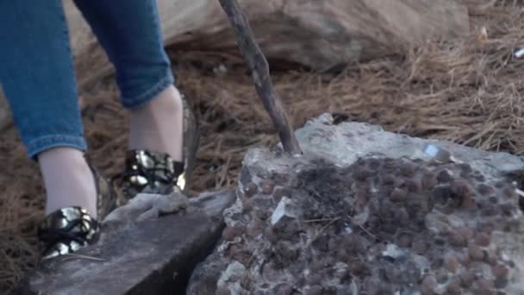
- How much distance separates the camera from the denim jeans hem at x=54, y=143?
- About 2.71 m.
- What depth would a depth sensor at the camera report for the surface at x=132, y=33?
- About 2.92 m.
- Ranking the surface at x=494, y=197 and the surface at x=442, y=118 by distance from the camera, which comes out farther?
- The surface at x=442, y=118.
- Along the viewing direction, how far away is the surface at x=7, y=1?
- About 2.64 m.
